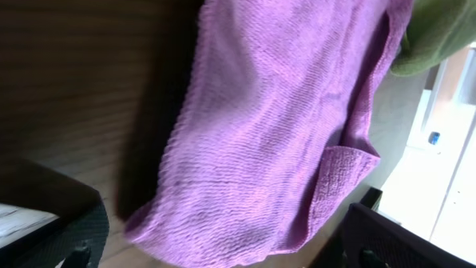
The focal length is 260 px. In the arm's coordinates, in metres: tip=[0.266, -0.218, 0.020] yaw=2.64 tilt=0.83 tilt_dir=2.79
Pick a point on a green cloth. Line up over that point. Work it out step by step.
Green cloth: at (441, 28)
Spot straight below the gripper: (180, 191)
Gap right in the picture ≈ 0.371 m
Gap up in the picture ≈ 0.071 m
Picture right, in the arm's axes = (cos(yaw), sin(yaw)) = (cos(2.64), sin(2.64)) = (-0.877, 0.481)
Picture up, in the arm's axes = (-sin(yaw), cos(yaw)) = (-0.481, -0.877)
Move = gap right * picture right + gap up * picture up = 0.371 * (-0.877, 0.481) + 0.071 * (-0.481, -0.877) = (-0.360, 0.116) m
New position = tip + move = (0.266, -0.218) + (-0.360, 0.116) = (-0.094, -0.102) m
Length of the move = sqrt((-0.360)^2 + 0.116^2) = 0.378 m
Lined up already (within 0.02 m)? 0.378 >= 0.02, so no
